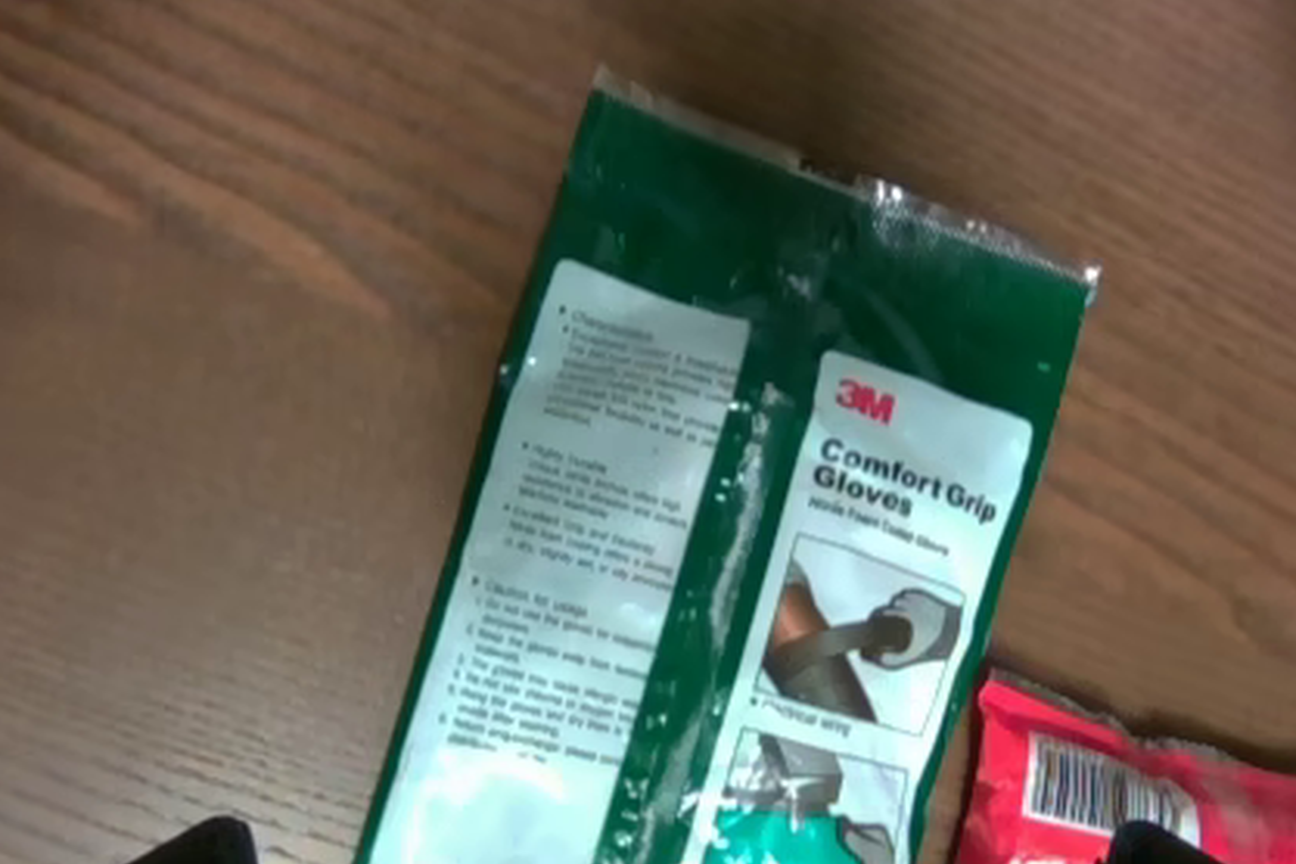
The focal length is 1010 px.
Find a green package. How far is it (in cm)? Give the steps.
Position in the image: (781, 374)
Endpoints: (442, 574), (952, 723)
Apparent size = √((952 − 442)² + (723 − 574)²) = 531 px
True size ≈ 13.1 cm
Distance from the camera = focal length × true size ÷ apparent size = 1010 × 13.1 ÷ 531 = 24.9 cm
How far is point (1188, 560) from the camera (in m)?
0.281
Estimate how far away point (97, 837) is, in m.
0.227
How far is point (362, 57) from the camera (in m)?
0.247
